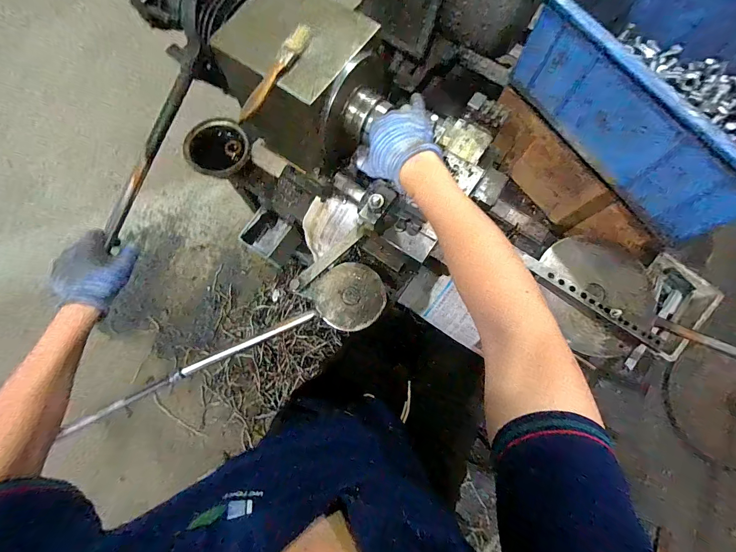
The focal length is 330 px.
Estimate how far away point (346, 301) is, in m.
0.468
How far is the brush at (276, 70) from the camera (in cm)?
41.3
